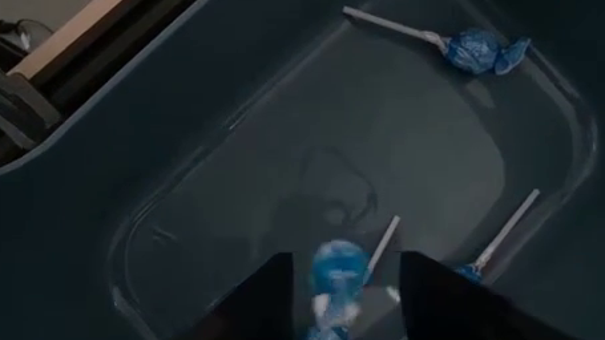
estimated depth of the spot at pixel 543,215 (millimeters): 211
depth reading for the spot at pixel 115,194 (millimeters): 191
depth to the spot at pixel 56,217 (millimeters): 163
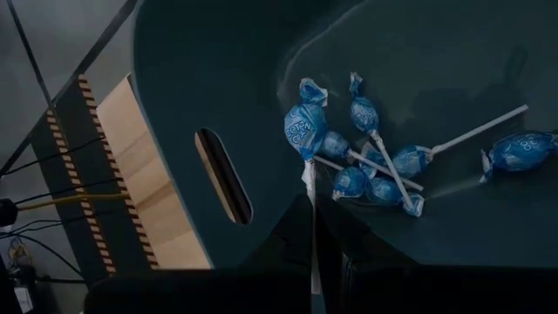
estimated depth of the spot at pixel 377,95 (millimeters): 196
depth reading for the slot handle @ 221,174 (millimeters): 164
depth to the blue lollipop @ 304,131 (millimeters): 116
